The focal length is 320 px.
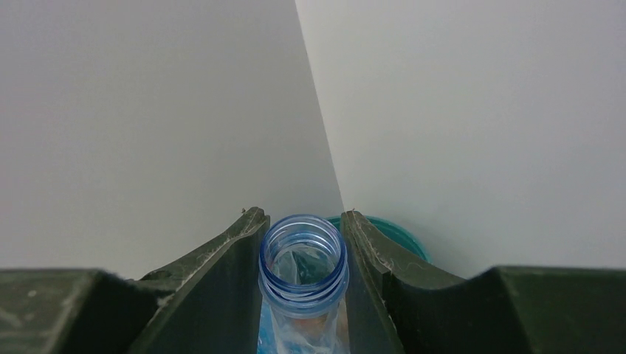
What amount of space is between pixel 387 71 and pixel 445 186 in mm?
160

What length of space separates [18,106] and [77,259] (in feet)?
0.645

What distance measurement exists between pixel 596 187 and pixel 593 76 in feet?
0.311

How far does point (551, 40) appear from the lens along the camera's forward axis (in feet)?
0.802

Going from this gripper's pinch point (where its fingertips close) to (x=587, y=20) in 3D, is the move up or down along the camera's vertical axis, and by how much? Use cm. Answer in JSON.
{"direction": "up", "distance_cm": 12.8}

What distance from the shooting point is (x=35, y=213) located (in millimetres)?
362

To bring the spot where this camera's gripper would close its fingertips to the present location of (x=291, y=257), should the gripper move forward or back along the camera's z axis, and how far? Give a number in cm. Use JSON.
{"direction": "back", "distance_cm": 2.2}

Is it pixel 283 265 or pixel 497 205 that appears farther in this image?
pixel 497 205

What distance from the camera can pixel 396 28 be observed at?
13.98 inches

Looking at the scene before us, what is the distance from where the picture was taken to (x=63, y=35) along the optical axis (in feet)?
1.066

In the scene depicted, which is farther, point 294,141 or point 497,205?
point 294,141

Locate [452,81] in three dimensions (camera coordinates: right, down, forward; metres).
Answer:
(0.146, -0.098, 0.329)

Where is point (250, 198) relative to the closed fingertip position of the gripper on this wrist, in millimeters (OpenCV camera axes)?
(-94, 17, 371)

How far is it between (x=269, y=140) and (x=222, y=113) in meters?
0.089

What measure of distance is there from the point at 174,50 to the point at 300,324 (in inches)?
14.72

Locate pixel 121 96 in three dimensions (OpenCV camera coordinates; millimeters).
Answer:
(-221, -93, 371)

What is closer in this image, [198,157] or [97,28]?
[97,28]

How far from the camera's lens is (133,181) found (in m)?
0.411

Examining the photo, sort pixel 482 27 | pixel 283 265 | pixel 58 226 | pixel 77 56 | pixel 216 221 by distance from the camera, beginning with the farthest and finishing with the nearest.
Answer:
pixel 216 221 > pixel 58 226 > pixel 77 56 > pixel 482 27 > pixel 283 265

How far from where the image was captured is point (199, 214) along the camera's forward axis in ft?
1.576

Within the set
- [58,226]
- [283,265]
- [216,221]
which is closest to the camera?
[283,265]

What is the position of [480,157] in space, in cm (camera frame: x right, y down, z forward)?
(18.3, -2.1, 34.3)

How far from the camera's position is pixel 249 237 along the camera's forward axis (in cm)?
10.4

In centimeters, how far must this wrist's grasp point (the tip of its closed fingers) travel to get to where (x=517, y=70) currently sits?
24.5

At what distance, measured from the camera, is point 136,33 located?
1.183 feet

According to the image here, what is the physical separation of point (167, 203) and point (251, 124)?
6.49 inches

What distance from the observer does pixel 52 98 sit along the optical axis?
1.104ft
